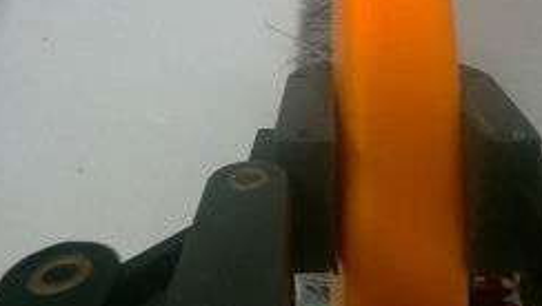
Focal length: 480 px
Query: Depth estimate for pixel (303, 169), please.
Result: 75 millimeters
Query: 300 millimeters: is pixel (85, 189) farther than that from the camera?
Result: no
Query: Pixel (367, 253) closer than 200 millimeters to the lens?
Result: yes
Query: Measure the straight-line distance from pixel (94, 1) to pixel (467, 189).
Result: 183 millimeters
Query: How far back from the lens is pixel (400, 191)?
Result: 79 millimeters
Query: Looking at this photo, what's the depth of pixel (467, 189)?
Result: 78 millimeters
